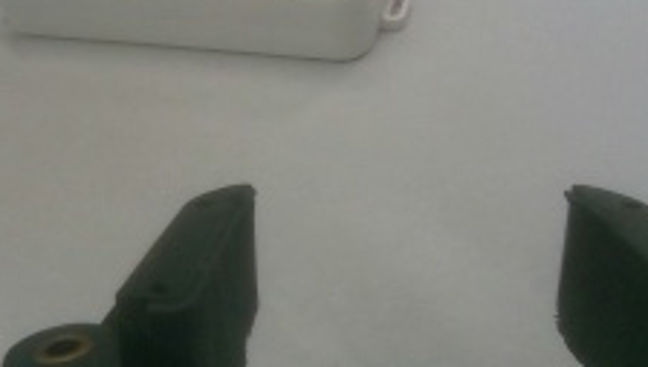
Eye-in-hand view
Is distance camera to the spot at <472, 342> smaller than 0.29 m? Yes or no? Yes.
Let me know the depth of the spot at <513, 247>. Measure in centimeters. 17.8
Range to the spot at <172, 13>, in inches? 9.8
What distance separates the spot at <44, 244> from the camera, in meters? 0.200
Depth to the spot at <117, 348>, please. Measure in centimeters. 6.7
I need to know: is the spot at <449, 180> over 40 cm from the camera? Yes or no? No.
